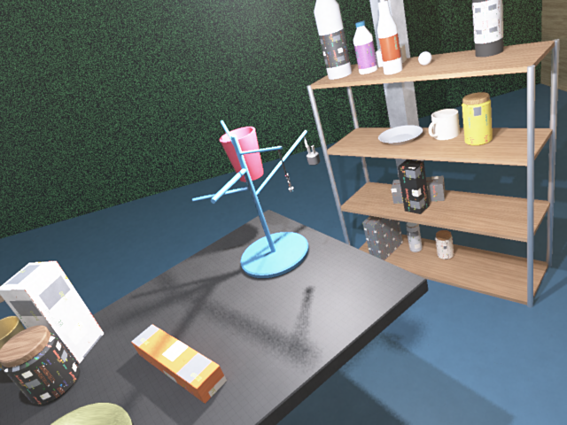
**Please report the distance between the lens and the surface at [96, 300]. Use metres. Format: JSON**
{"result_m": 2.217}

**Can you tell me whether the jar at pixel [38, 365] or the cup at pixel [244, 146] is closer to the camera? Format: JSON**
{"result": "jar"}

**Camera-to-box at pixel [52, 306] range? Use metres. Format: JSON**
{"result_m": 0.744}

